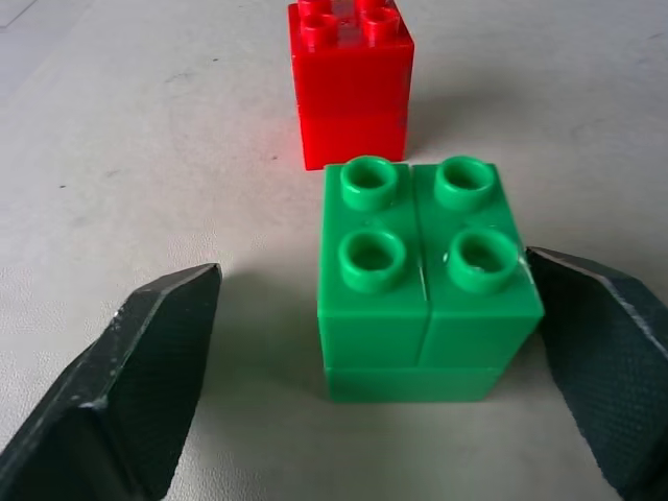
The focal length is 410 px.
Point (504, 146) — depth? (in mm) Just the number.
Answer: 129
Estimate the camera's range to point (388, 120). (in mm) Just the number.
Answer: 115
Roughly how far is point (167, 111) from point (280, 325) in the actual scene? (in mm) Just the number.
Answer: 103
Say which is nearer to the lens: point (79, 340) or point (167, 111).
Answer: point (79, 340)
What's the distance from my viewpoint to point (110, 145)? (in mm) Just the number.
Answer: 143
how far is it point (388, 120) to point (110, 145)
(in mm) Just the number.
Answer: 97
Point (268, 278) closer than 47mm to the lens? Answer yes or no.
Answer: No
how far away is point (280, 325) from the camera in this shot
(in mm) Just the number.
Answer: 96
